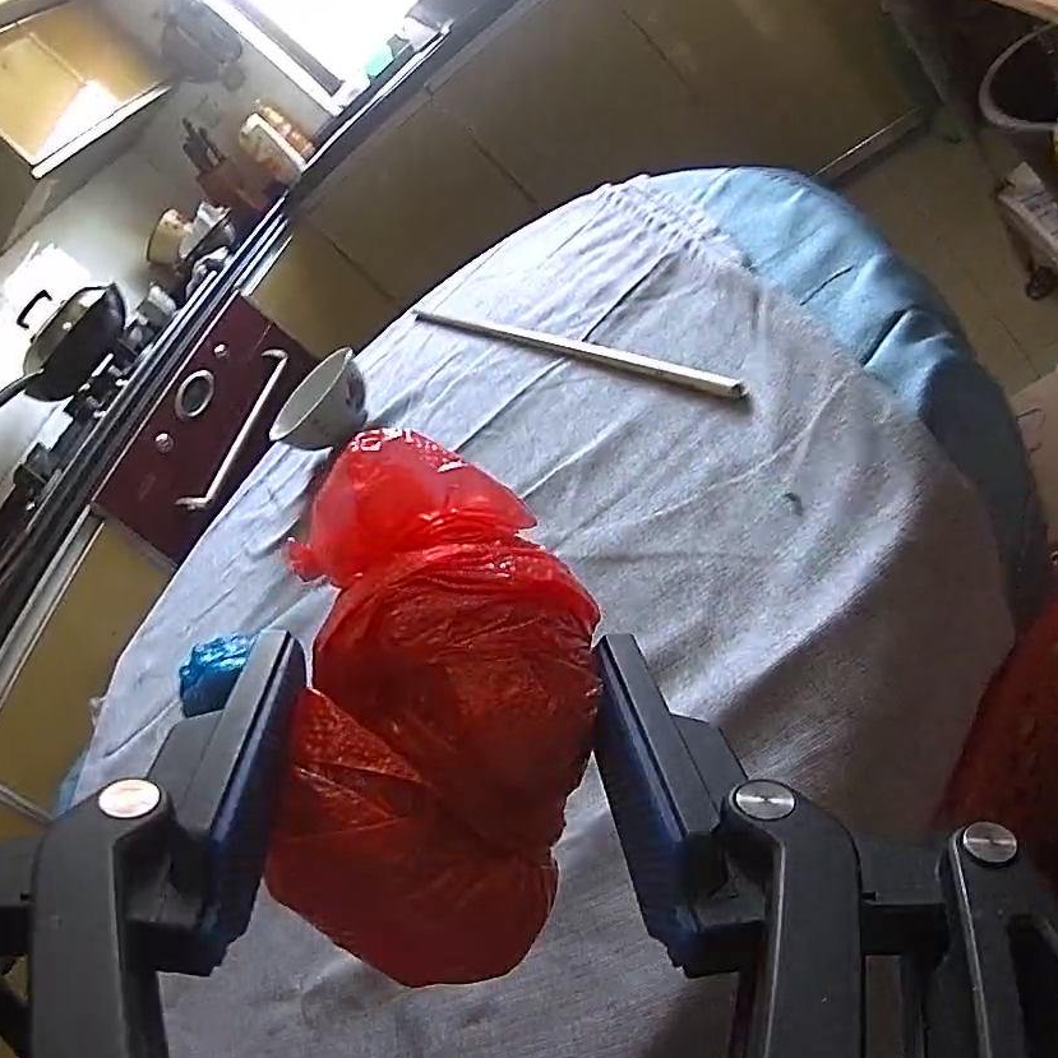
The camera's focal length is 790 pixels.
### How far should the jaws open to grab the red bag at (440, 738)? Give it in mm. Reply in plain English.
Width-wise, the red bag at (440, 738) comes in at 39 millimeters.

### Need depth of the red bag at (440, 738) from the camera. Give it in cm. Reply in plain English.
In this image, the depth of the red bag at (440, 738) is roughly 9.3 centimeters.

